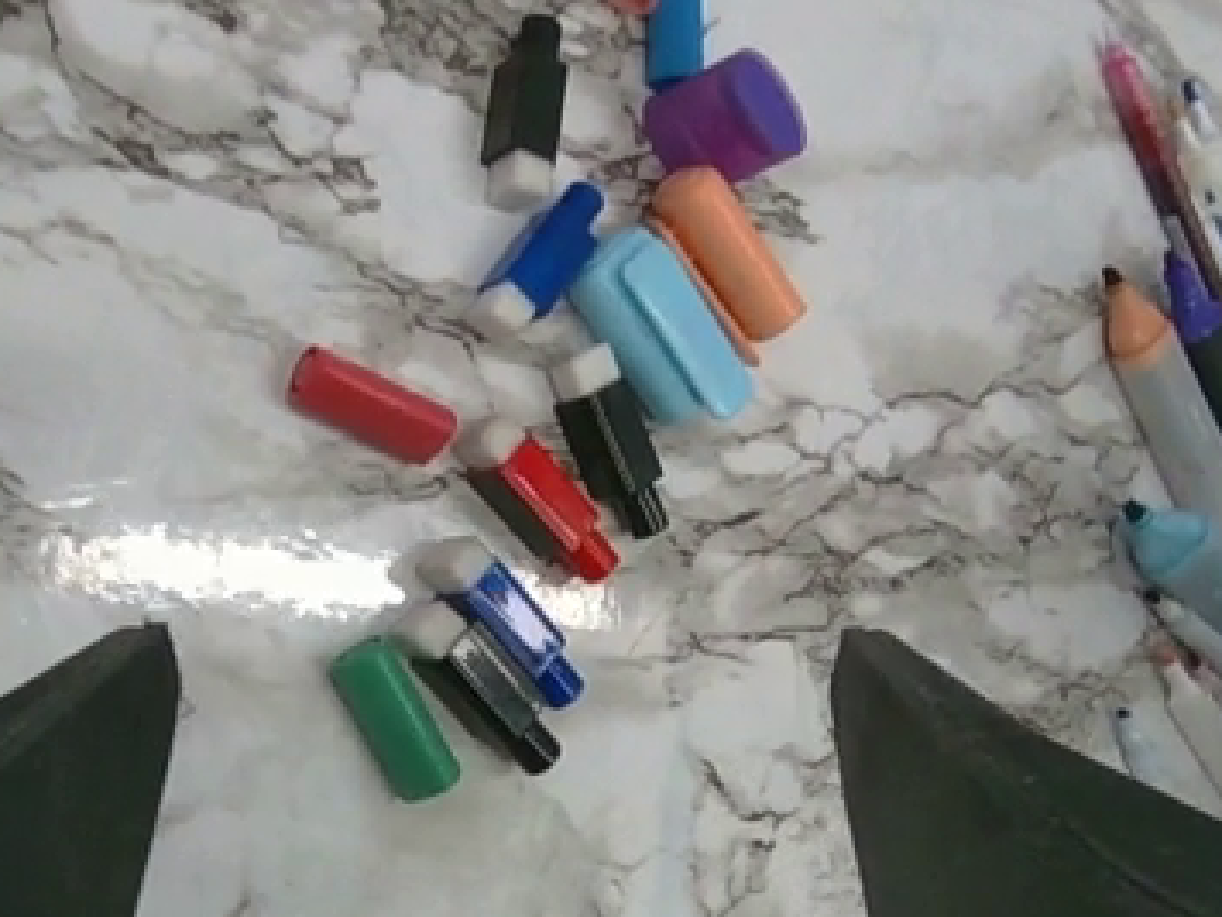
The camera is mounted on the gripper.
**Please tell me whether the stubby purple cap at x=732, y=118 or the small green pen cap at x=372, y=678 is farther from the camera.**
stubby purple cap

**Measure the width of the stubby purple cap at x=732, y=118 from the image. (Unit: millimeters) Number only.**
31

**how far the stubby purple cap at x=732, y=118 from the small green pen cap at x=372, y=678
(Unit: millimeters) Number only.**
141

